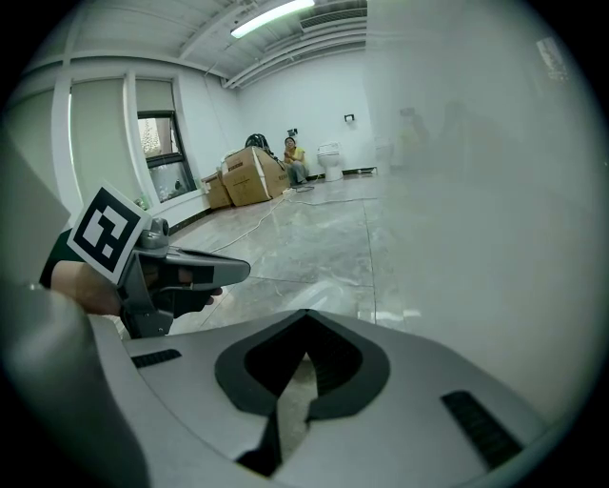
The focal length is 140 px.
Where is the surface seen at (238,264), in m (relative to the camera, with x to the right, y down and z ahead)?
(-0.082, 0.029, 0.161)

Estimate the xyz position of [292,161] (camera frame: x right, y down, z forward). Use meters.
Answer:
(-0.243, -1.371, 2.313)

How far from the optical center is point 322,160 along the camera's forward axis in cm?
193.2

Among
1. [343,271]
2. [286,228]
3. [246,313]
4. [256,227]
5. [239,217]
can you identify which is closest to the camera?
[246,313]

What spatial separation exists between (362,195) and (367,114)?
2.132 m

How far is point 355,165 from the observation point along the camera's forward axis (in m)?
2.435

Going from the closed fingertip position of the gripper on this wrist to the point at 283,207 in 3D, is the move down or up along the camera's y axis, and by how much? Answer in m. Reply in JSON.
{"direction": "up", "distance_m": 0.330}

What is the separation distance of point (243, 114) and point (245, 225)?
310.5 cm

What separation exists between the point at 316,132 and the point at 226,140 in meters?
1.658

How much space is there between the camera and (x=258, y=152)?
143.5 centimetres

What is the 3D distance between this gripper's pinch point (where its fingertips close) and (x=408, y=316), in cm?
23.9

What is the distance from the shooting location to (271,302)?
13.20 inches

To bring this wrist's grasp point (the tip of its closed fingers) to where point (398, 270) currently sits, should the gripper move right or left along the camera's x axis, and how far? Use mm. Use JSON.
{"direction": "right", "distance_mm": 227}

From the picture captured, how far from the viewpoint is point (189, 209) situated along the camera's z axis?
5.472 feet

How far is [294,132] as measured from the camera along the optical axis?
2354 millimetres

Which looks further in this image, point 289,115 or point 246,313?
point 289,115

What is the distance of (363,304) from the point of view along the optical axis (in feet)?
0.912

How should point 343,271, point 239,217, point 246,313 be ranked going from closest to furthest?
point 246,313
point 343,271
point 239,217

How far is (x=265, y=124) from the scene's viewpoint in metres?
2.404

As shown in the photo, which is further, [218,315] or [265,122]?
[265,122]

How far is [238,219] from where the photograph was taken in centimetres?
115.5

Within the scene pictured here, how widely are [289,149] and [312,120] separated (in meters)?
0.720

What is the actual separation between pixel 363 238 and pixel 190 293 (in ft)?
1.653

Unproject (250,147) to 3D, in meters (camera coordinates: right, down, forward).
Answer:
(-0.611, -1.018, 1.356)

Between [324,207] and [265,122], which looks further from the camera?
[265,122]

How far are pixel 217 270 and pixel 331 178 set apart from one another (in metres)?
2.242

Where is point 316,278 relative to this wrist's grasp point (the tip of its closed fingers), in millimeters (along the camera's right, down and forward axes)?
(33, 50, 272)
